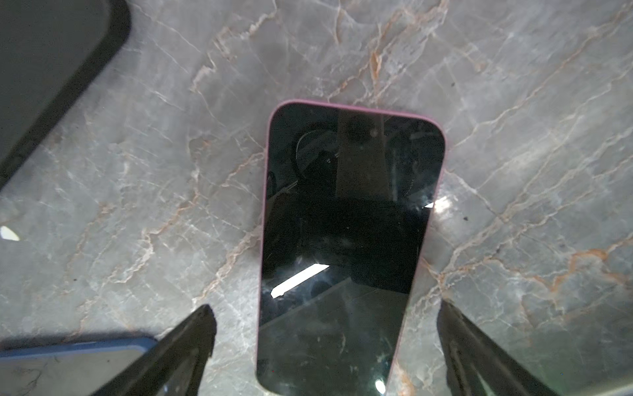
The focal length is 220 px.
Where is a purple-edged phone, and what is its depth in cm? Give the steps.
Pixel: (354, 161)
Opposite edges: (262, 244), (417, 263)
Size in the image = √((417 − 262)² + (263 − 244)²) = 156 px
Real size ≈ 7.4 cm
Depth = focal length × real size ÷ size in the image = 220 × 7.4 ÷ 156 = 10.4 cm
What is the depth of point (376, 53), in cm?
8.9
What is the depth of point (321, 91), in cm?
9.5
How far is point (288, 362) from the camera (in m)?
0.123
